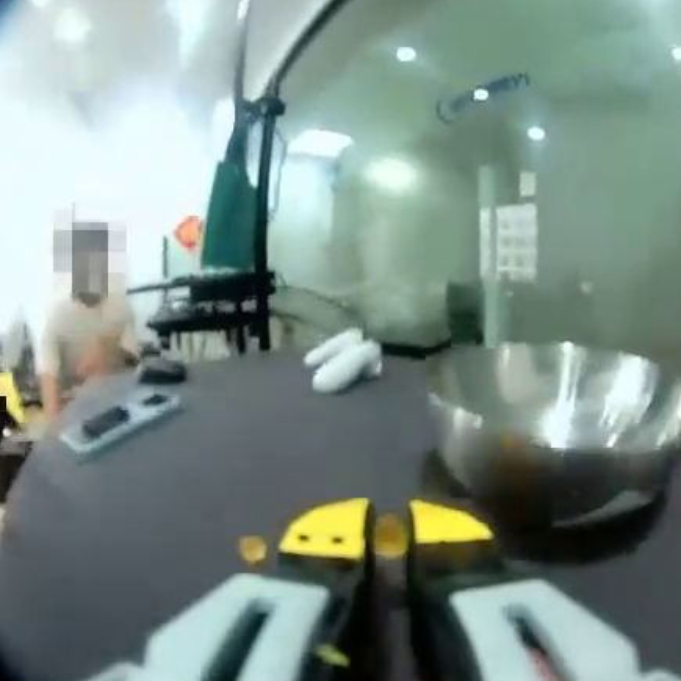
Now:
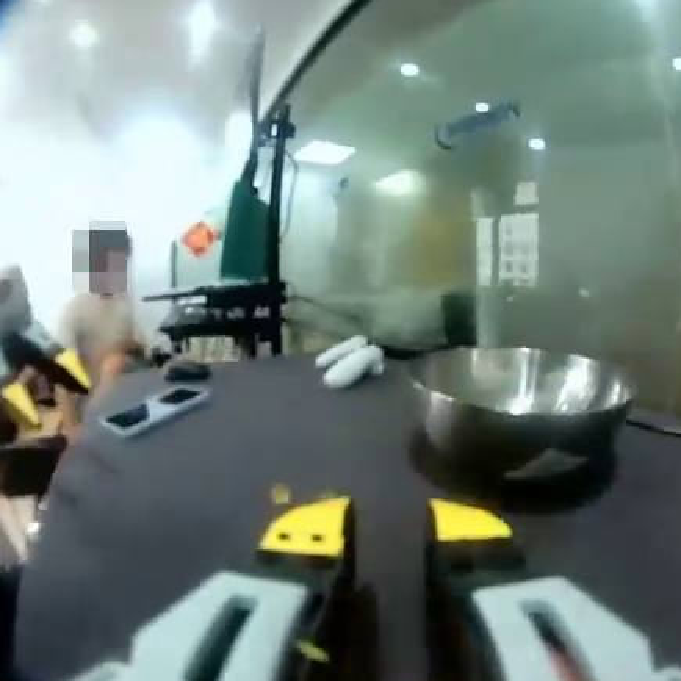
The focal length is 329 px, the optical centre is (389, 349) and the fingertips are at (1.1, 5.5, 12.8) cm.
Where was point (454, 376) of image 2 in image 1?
[479, 386]
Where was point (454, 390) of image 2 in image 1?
[480, 405]
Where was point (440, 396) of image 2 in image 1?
[465, 415]
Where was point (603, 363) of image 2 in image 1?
[660, 364]
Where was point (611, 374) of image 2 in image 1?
[672, 379]
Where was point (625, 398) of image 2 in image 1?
out of view
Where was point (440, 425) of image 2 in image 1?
[466, 450]
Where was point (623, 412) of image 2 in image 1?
out of view
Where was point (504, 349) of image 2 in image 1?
[539, 348]
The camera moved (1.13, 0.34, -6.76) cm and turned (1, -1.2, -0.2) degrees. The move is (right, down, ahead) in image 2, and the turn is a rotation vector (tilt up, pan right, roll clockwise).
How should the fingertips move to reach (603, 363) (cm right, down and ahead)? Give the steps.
Match in image 1: (660, 364)
Lens distortion: too large to triangulate
Estimated depth ≈ 27.5 cm
Right of the camera ≈ 21.0 cm
Down from the camera ≈ 1.4 cm
From the fingertips = (right, down, depth) − fingertips = (21.0, 1.4, 27.5) − (1.1, 5.5, 12.8) = (19.9, -4.1, 14.7) cm
If I closed now, would that point be between the fingertips? no
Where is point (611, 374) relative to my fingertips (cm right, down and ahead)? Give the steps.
Match in image 1: (672, 379)
Lens distortion: too large to triangulate
Estimated depth ≈ 25.8 cm
Right of the camera ≈ 20.8 cm
Down from the camera ≈ 2.4 cm
From the fingertips = (right, down, depth) − fingertips = (20.8, 2.4, 25.8) − (1.1, 5.5, 12.8) = (19.7, -3.1, 13.0) cm
If I closed now, would that point be between the fingertips? no
